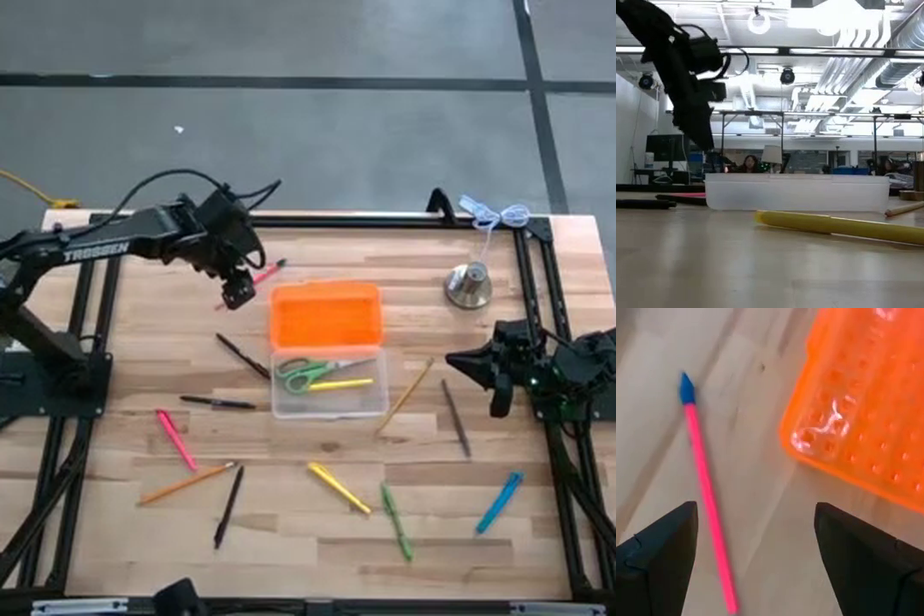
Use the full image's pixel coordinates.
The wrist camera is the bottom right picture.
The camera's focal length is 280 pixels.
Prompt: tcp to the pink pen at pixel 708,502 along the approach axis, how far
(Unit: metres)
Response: 0.081

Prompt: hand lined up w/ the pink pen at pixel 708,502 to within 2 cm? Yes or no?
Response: no

